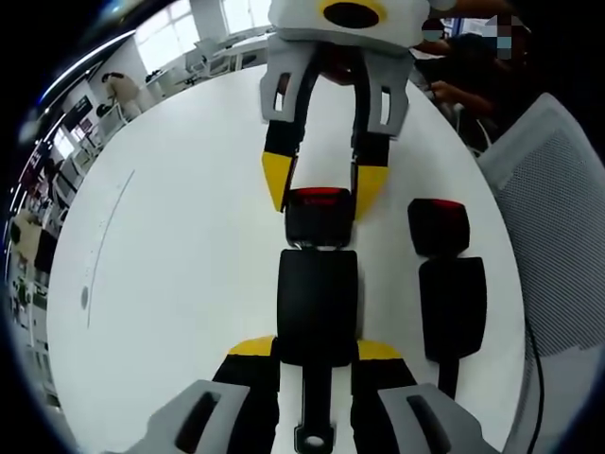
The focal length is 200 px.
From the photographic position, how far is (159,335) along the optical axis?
5.38 inches

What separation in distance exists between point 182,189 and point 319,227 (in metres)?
0.182

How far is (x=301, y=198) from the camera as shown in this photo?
150 mm

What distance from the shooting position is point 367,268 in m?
0.152

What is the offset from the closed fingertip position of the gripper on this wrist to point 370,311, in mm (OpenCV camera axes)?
(40, -6, 23)

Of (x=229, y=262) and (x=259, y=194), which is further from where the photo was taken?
(x=259, y=194)

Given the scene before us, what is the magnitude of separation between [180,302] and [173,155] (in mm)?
236

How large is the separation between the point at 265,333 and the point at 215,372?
0.059 meters

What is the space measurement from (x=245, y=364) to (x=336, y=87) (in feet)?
1.352

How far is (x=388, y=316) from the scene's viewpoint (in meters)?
0.136

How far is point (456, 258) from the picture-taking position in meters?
0.119

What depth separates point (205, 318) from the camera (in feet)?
0.470

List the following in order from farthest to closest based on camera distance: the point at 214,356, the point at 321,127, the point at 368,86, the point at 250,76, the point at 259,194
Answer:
the point at 250,76, the point at 321,127, the point at 259,194, the point at 214,356, the point at 368,86

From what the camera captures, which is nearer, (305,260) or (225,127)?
(305,260)

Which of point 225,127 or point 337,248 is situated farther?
point 225,127

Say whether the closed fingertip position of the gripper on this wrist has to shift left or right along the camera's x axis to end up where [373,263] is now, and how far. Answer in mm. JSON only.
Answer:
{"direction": "right", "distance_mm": 46}

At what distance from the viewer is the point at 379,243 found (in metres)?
0.160

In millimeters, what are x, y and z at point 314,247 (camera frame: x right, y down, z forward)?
(2, 4, 151)

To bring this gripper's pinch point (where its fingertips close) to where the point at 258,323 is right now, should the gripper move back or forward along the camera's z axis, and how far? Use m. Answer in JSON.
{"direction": "forward", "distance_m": 0.025}

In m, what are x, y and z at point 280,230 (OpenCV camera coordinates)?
(-0.027, -0.010, 0.171)

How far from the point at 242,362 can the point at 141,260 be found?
0.194 meters

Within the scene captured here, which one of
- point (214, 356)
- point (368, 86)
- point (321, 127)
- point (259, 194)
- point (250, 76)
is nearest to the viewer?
point (368, 86)

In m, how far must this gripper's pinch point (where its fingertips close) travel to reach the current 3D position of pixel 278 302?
0.033

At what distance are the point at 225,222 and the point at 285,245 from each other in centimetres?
6.5

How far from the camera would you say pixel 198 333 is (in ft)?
0.453

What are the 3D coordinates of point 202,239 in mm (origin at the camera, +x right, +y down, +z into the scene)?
(-104, -2, 173)

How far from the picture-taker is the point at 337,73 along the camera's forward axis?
116mm
